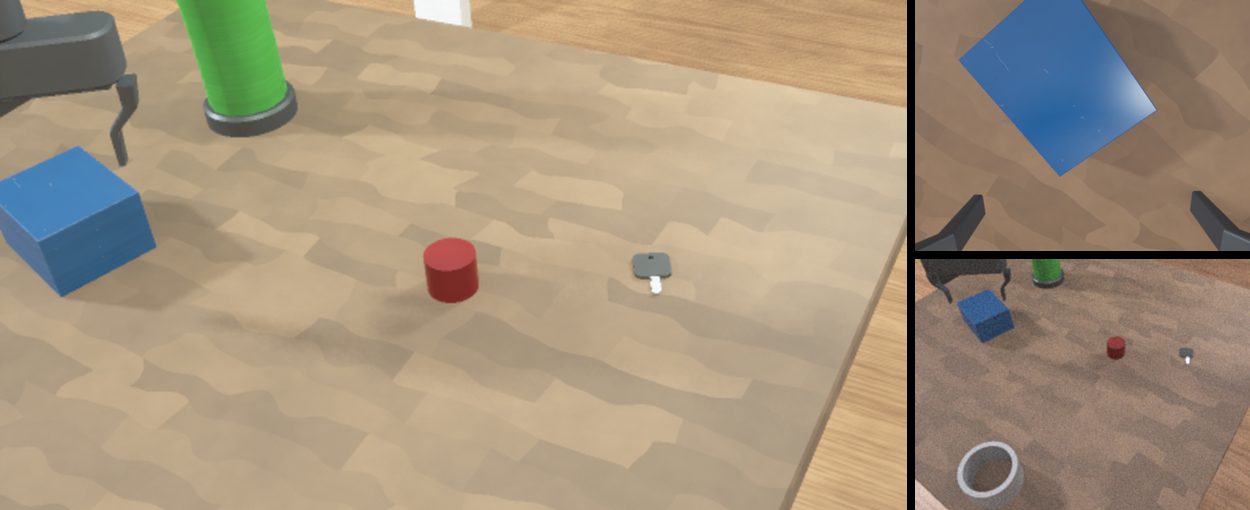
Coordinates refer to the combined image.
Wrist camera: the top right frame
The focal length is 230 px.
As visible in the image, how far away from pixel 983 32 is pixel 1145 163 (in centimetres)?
19.3

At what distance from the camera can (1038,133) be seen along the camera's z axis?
6.54 inches

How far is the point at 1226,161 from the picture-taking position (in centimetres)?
23.1

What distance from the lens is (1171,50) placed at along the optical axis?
202 millimetres

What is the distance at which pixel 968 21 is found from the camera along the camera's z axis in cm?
19.9

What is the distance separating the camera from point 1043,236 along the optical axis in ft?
0.855

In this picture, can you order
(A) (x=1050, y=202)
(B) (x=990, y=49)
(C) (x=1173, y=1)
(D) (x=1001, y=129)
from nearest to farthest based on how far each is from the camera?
(B) (x=990, y=49)
(C) (x=1173, y=1)
(D) (x=1001, y=129)
(A) (x=1050, y=202)

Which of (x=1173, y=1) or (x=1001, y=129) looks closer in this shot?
(x=1173, y=1)

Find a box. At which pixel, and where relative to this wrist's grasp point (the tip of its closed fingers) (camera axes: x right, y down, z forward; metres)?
(1058, 80), offset (-0.018, -0.071, 0.033)

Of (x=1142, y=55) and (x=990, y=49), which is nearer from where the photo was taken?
(x=990, y=49)

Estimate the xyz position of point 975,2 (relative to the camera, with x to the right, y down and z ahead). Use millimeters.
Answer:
(-89, -103, 195)

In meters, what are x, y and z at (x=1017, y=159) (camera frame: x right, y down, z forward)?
(-0.066, 0.035, 0.235)

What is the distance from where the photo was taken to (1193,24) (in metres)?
0.196

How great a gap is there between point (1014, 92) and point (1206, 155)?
0.190 m

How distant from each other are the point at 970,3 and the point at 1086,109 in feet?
0.450

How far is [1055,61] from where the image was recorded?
0.152m

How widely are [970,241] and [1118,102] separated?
0.238 m

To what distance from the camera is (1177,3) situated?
19.2 cm
